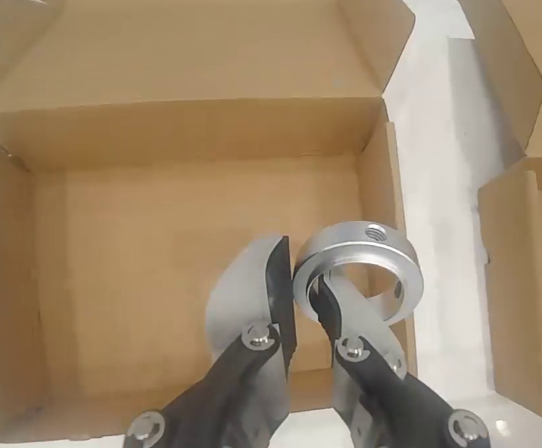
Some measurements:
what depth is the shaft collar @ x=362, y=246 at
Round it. Approximately 11 cm
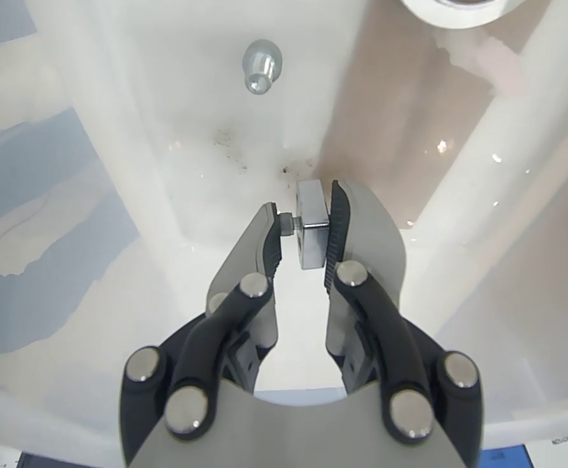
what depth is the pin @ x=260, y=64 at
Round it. Approximately 9 cm
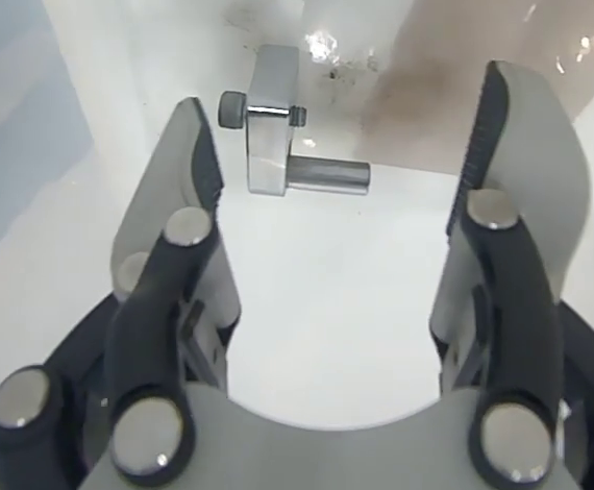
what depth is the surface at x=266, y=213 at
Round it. Approximately 19 cm
